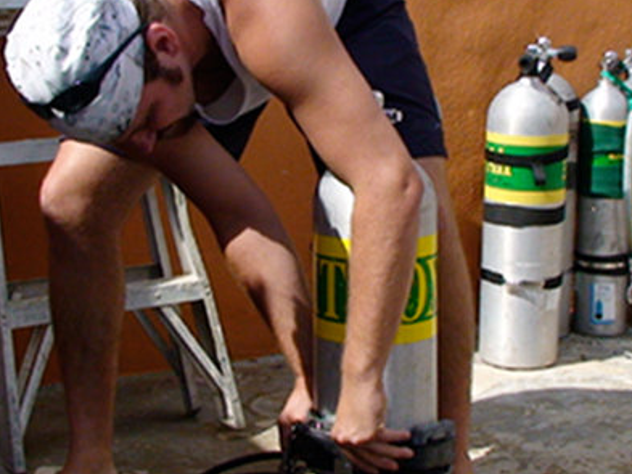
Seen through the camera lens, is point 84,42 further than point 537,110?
No

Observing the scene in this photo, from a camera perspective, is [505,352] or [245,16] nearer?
[245,16]

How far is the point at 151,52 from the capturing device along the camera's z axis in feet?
7.30

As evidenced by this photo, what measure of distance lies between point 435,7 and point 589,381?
1.46 m

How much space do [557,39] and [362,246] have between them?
8.76 ft

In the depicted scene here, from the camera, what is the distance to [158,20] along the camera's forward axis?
225 centimetres

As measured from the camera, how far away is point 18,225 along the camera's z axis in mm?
3759

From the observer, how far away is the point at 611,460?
323 centimetres

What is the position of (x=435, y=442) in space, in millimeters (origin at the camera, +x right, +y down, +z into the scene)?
(239, 413, 2387)

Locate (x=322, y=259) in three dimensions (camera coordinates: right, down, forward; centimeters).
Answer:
(1, 5, 239)

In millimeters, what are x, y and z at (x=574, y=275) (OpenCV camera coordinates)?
(987, 147, 4507)

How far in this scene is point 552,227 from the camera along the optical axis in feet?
13.5

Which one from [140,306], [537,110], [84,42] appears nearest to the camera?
[84,42]

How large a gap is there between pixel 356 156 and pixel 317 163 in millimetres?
424

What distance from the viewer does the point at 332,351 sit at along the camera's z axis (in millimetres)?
2398

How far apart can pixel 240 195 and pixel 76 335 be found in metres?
0.53

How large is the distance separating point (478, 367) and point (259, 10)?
2.29m

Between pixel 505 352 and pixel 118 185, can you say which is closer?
pixel 118 185

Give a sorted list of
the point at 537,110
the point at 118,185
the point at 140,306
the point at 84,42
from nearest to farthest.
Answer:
the point at 84,42 < the point at 118,185 < the point at 140,306 < the point at 537,110

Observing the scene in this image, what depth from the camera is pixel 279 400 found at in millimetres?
3798

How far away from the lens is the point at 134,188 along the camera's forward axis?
283 centimetres

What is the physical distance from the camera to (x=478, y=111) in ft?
14.6

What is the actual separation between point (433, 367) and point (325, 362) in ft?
0.74
